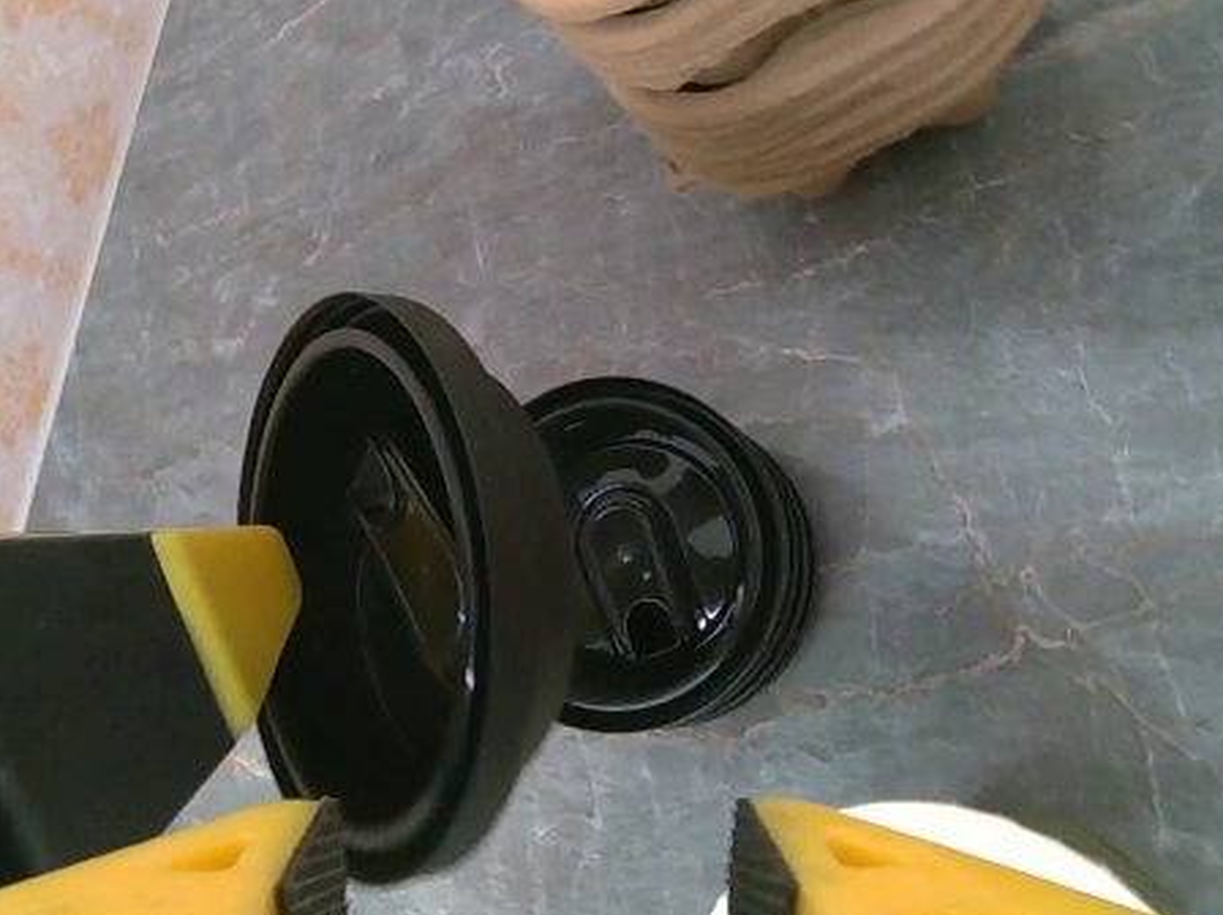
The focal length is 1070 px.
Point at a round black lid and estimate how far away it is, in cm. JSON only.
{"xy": [401, 475], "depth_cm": 19.2}
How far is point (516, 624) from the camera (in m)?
0.140
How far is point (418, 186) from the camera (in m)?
0.414
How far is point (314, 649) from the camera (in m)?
0.193
